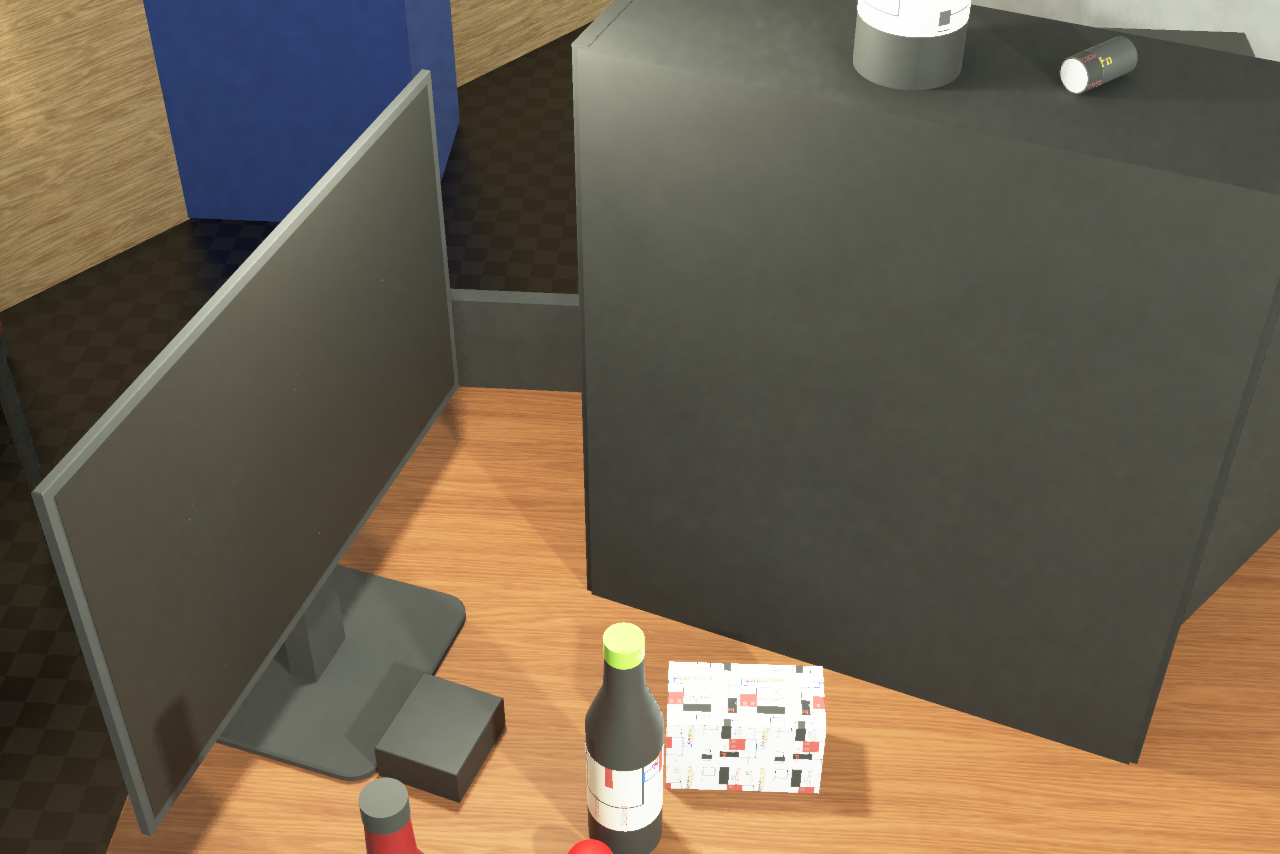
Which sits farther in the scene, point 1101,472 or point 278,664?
point 278,664

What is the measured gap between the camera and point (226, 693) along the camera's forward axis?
1.271 m

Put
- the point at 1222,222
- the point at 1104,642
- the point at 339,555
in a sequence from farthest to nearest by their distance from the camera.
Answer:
1. the point at 339,555
2. the point at 1104,642
3. the point at 1222,222

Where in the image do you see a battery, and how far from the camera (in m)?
[1098,65], 1.121 m

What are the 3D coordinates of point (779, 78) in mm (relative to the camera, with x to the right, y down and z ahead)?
(97, -242, 1150)

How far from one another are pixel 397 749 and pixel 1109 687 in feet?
1.921

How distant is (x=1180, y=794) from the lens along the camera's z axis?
1.377 m

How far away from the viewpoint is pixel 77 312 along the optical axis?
3.300 meters

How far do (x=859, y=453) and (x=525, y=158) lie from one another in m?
2.550

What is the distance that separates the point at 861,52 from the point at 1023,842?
64.6cm

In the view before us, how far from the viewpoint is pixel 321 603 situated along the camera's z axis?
142.8 centimetres

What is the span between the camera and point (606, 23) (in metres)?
1.211

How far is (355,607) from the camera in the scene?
152.3 cm

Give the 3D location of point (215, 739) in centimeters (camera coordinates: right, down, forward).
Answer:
(-32.6, 24.0, 127.1)

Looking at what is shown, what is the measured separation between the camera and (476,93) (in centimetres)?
396.6

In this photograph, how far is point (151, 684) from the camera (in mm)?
1158

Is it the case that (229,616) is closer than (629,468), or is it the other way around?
(229,616)

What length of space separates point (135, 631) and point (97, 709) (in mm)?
1520
